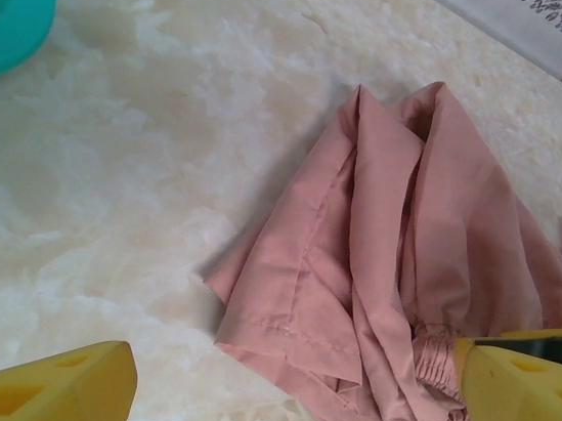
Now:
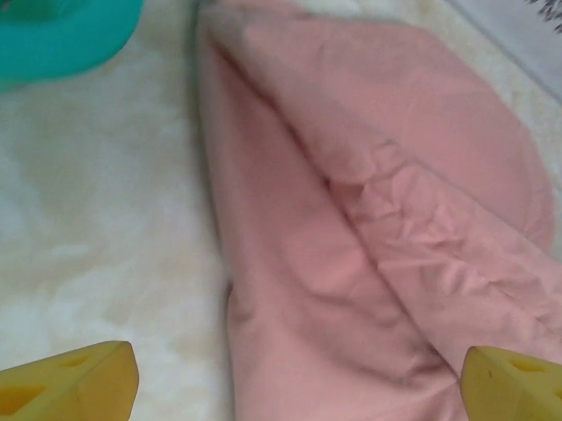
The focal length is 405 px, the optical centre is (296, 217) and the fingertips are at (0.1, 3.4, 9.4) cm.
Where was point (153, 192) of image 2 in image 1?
[114, 178]
